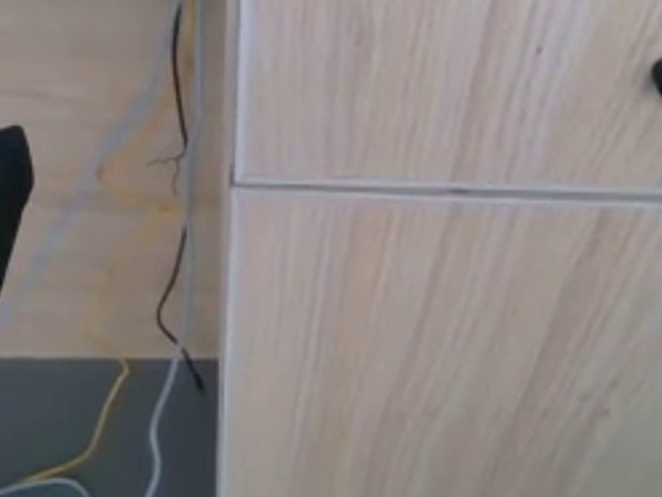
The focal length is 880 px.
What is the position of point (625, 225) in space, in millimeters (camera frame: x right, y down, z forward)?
(131, -11, 392)

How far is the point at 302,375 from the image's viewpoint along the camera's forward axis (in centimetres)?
46.5

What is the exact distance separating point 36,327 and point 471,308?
3.053 ft

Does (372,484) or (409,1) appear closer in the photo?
(409,1)

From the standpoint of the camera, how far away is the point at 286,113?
0.333m

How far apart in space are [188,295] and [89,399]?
8.14 inches

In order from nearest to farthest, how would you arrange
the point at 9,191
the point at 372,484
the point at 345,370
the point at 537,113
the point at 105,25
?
1. the point at 9,191
2. the point at 537,113
3. the point at 345,370
4. the point at 372,484
5. the point at 105,25

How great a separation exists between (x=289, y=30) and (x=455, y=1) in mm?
58

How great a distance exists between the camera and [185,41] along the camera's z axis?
88.4cm

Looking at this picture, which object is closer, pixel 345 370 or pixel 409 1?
pixel 409 1

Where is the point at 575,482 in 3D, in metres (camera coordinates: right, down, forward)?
(0.154, 0.145, 0.568)

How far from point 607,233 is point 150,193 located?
2.415 ft

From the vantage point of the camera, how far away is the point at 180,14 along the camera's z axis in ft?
2.837

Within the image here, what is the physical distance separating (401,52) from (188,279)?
874 millimetres

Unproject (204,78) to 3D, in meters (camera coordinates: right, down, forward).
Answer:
(-0.132, -0.181, 0.927)

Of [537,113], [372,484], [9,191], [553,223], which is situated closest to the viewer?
[9,191]

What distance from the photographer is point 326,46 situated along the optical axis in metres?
0.311

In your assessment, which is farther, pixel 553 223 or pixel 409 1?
pixel 553 223

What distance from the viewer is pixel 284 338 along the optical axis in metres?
0.440

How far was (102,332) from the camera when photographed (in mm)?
1235

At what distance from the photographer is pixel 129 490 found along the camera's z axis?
1155mm

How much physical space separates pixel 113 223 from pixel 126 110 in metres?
0.176

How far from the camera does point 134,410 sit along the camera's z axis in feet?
3.988
